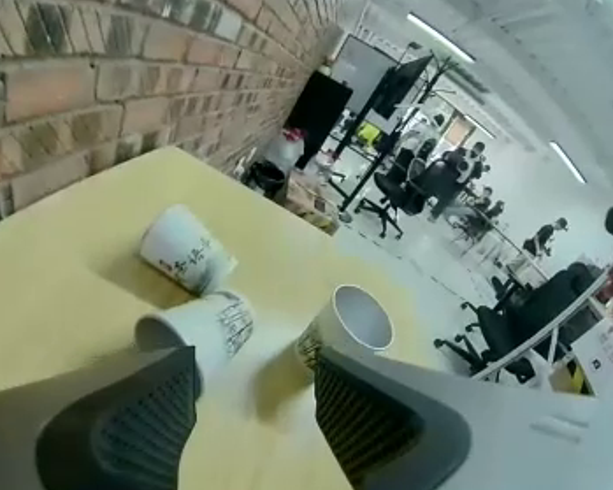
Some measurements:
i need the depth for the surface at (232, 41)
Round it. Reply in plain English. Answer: The estimated depth of the surface at (232, 41) from the camera is 0.46 meters.
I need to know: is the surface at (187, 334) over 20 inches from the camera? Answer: No
